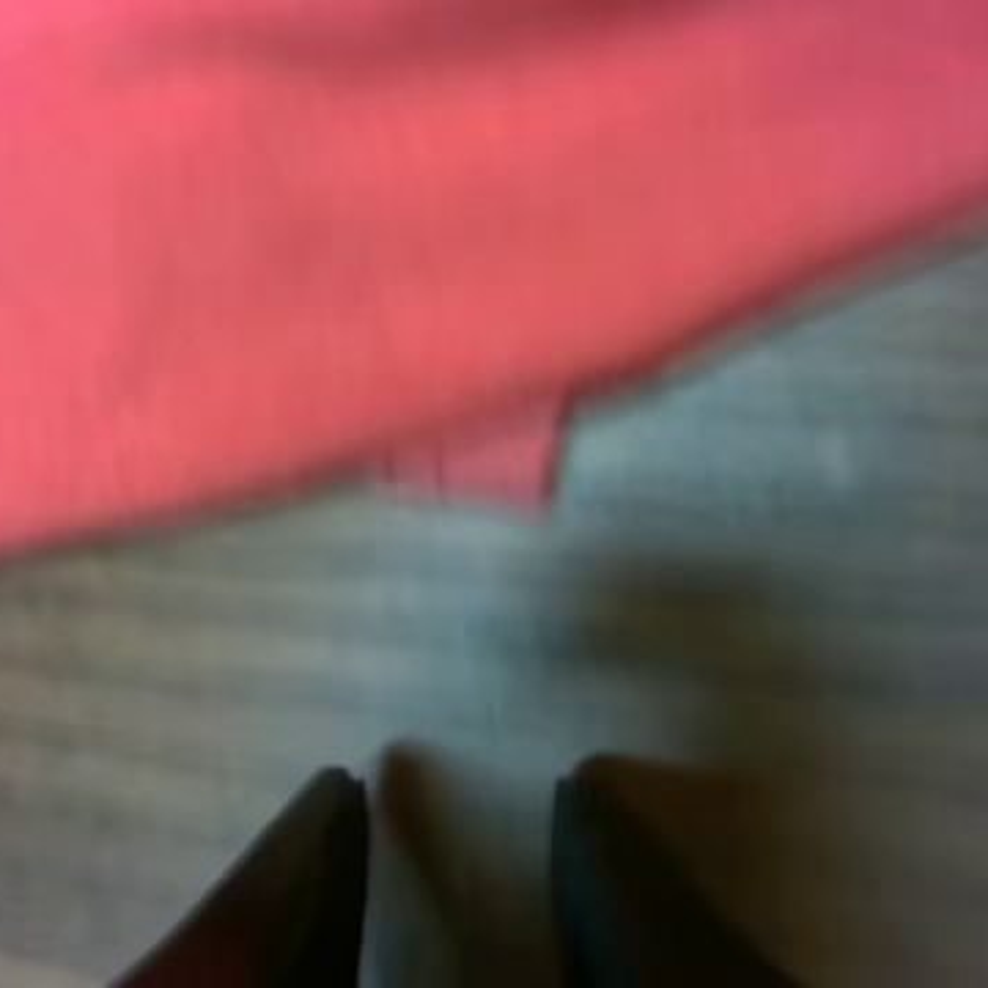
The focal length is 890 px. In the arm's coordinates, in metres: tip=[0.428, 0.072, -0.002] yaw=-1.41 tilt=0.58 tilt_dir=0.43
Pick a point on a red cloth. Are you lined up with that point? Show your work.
Red cloth: at (59, 264)
Spot straight below the gripper: (466, 802)
Gap right in the image ≈ -0.058 m
Gap up in the image ≈ 0.068 m
Image right, in the arm's axes = (cos(yaw), sin(yaw)) = (cos(-1.41), sin(-1.41)) = (0.160, -0.987)
Image up, in the arm's axes = (-sin(yaw), cos(yaw)) = (0.987, 0.160)
Move = gap right × image right + gap up × image up = -0.058 × (0.160, -0.987) + 0.068 × (0.987, 0.160) = (0.058, 0.068) m
New position = tip + move = (0.428, 0.072) + (0.058, 0.068) = (0.486, 0.140) m
Length of the move = √(0.058² + 0.068²) = 0.089 m
Lined up (within 0.02 m)? 0.089 ≥ 0.02, so no
